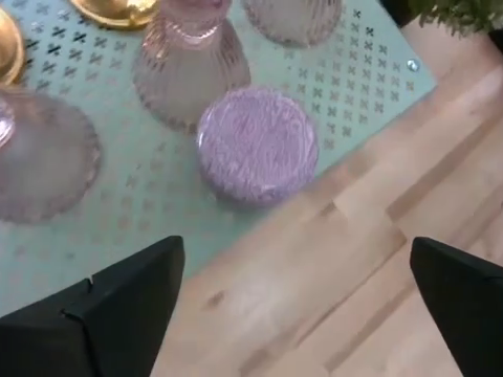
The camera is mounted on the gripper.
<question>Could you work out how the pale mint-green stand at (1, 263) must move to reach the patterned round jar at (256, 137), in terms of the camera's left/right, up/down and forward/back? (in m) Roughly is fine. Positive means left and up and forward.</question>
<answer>(-0.13, +0.06, -0.01)</answer>
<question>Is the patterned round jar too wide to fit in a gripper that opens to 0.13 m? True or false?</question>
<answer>false</answer>
